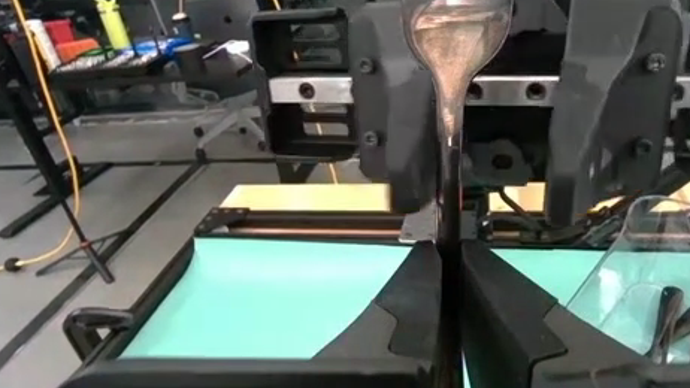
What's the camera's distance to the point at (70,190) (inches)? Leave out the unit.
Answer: 108.5
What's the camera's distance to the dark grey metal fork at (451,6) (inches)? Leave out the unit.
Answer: 3.7
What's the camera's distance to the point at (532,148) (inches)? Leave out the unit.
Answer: 6.5
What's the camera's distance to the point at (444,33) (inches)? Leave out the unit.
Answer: 3.7
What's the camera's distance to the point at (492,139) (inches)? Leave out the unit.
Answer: 6.6
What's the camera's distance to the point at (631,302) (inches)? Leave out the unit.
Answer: 18.4
